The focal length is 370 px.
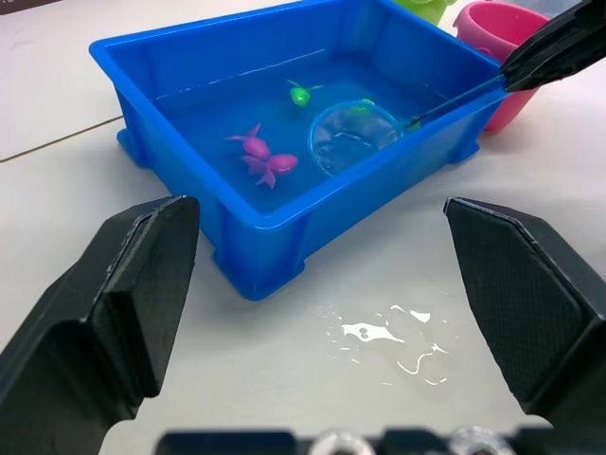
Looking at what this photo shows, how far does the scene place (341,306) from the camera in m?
0.236

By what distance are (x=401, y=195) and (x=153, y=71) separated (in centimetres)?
21.4

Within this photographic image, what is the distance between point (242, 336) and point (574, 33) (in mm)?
277

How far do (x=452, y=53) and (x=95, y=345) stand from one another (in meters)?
0.367

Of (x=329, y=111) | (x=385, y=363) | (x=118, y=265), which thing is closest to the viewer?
(x=118, y=265)

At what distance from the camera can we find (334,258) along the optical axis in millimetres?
259

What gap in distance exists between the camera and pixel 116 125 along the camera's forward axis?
0.298 meters

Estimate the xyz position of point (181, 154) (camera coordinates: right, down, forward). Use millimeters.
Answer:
(-63, -38, 196)

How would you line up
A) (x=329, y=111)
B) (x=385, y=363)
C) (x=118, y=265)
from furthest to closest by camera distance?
(x=329, y=111)
(x=385, y=363)
(x=118, y=265)

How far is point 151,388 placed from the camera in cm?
6.7

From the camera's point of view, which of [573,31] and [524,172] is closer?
[573,31]

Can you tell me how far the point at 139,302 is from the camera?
61 mm

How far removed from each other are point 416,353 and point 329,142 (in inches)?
6.79

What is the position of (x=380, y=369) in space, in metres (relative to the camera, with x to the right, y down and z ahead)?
(0.046, 0.083, 0.215)

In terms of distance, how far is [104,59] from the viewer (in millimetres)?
237

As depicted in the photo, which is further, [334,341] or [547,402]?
[334,341]

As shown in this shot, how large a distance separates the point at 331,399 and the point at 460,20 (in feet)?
1.156

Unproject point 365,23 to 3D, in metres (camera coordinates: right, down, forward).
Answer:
(0.066, -0.205, 0.372)

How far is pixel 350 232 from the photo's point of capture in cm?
27.2

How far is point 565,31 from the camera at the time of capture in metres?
0.232

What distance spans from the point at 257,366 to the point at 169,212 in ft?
0.513

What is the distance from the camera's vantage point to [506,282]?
0.239 ft

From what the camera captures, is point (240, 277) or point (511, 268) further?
point (240, 277)
